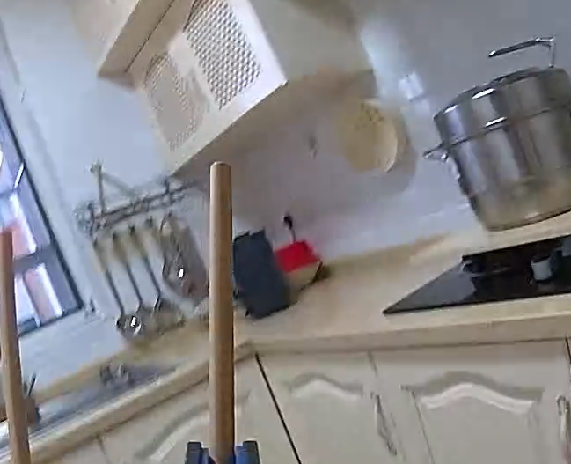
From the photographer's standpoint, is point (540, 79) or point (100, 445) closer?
point (540, 79)

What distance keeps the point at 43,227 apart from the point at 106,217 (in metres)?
0.234

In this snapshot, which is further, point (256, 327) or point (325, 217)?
point (325, 217)

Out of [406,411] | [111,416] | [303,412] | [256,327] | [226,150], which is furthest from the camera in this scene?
[226,150]

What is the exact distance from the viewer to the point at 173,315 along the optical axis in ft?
5.781

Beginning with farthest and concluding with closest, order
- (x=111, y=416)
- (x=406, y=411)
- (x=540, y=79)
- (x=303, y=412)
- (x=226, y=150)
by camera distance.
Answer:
(x=226, y=150)
(x=303, y=412)
(x=111, y=416)
(x=406, y=411)
(x=540, y=79)

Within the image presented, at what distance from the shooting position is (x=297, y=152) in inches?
71.85

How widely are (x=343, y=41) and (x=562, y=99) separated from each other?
742 mm

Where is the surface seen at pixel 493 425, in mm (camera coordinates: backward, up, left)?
(-774, -291, -336)

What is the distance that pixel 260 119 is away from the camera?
5.126ft

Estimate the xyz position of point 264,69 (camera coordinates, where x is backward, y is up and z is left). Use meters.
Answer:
(-1.335, 0.412, 0.046)

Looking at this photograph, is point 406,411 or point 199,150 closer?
point 406,411

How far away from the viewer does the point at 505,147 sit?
0.863m

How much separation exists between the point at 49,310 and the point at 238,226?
84.5 centimetres

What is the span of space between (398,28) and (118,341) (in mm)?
1264

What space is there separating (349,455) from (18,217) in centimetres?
133.1

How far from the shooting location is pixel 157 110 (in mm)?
1815

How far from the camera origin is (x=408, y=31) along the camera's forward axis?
134.0 centimetres

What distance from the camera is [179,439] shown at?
1137mm

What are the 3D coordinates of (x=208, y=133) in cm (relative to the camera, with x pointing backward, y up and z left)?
(-162.7, 30.4, 22.9)

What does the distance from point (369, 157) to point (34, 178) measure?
1083 mm

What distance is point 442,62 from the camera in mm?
1298

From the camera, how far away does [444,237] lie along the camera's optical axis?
147.1cm
